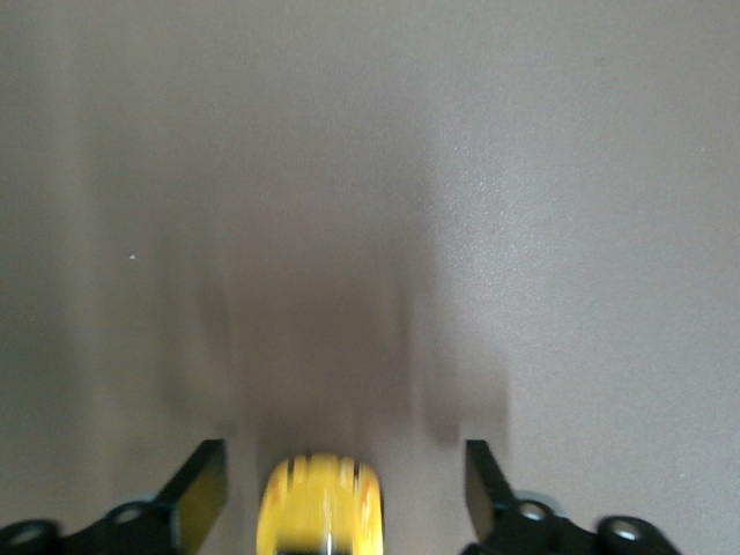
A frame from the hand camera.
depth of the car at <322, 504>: 15.2cm
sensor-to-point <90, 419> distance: 17.5cm
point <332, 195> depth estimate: 16.3cm
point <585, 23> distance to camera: 15.4cm
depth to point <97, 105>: 16.5cm
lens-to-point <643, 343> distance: 16.3cm
